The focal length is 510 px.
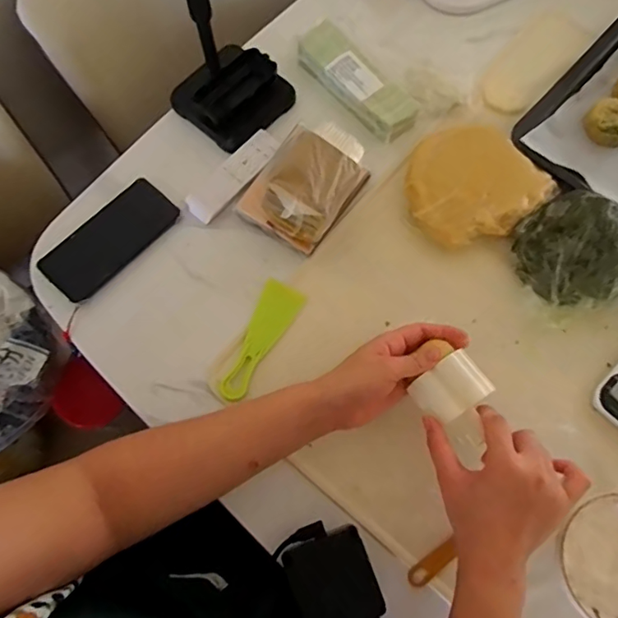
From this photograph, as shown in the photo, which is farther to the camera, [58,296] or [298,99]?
[298,99]

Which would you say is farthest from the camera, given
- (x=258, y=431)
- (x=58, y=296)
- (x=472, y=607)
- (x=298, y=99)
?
(x=298, y=99)

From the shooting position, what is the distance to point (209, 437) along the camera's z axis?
43.8 centimetres

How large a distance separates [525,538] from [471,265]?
0.297 m

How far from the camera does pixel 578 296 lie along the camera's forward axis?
0.531m

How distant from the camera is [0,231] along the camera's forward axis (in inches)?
28.22

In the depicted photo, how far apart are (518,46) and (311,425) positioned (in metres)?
0.578

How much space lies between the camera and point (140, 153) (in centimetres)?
63.3

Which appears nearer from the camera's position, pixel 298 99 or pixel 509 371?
pixel 509 371

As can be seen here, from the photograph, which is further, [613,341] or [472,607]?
[613,341]

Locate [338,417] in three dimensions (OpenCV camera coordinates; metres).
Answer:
(0.027, 0.098, 0.459)

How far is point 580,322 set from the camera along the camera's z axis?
0.552 metres

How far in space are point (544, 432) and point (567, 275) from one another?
6.44 inches

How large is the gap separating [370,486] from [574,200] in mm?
375

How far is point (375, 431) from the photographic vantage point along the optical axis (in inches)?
20.52

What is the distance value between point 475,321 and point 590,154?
27.1cm

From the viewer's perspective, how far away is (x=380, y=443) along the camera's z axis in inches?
20.40

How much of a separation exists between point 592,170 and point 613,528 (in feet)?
1.338

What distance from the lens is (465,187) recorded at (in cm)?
57.4

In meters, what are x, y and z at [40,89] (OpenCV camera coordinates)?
(-0.403, -0.329, 0.761)

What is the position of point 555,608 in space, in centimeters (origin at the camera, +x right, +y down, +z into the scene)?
(24.1, 29.3, 49.5)

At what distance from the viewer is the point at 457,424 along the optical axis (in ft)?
1.729

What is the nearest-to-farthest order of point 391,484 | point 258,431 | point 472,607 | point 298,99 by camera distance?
1. point 472,607
2. point 258,431
3. point 391,484
4. point 298,99
